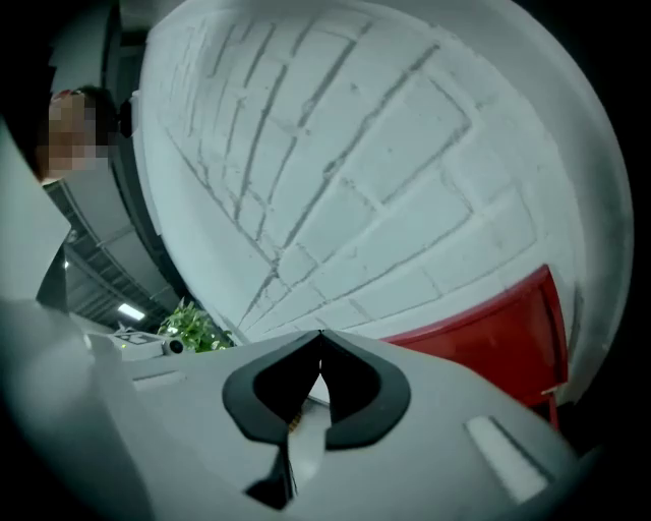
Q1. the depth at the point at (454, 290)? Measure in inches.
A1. 5.8 inches

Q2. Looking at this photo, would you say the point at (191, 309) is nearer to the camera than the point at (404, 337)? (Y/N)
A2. N

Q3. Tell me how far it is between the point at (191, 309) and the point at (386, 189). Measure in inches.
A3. 64.6 inches

